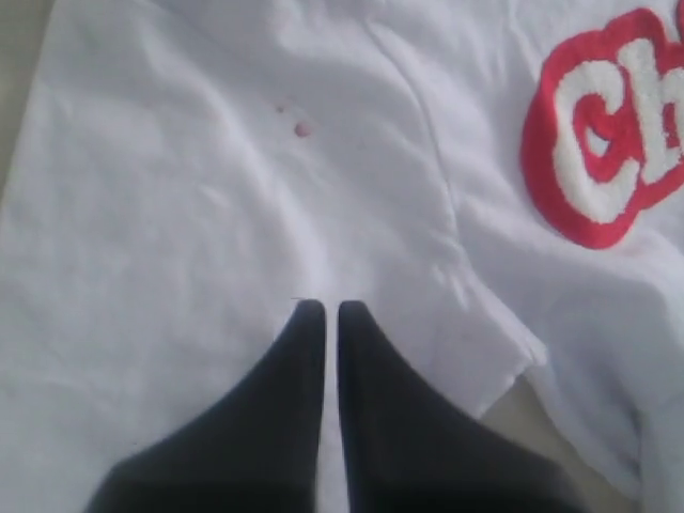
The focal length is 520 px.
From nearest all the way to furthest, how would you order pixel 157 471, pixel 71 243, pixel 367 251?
pixel 157 471
pixel 71 243
pixel 367 251

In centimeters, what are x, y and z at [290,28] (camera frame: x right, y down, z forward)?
(-1.5, -6.0, 15.6)

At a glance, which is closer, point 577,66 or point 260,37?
point 260,37

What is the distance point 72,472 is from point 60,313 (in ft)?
0.145

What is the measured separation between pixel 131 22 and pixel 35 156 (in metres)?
0.042

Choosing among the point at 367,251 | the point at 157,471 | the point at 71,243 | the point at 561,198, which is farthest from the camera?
the point at 561,198

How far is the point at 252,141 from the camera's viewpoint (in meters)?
0.157

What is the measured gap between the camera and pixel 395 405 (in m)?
0.080

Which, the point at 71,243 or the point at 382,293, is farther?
the point at 382,293

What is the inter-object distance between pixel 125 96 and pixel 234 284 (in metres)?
0.060

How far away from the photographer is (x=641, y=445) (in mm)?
242

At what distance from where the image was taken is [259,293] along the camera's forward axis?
0.161 metres

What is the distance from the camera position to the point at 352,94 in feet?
0.552

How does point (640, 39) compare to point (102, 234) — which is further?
point (640, 39)

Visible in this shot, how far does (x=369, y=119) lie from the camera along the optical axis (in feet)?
0.564

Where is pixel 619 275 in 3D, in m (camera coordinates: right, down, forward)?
(0.112, 0.017, 0.214)

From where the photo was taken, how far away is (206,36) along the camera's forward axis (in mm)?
149

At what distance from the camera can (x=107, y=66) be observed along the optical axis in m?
0.138

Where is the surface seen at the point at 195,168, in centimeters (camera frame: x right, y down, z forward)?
(-4.1, -1.8, 14.8)

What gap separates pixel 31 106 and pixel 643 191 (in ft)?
0.767

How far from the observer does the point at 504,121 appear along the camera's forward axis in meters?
0.196
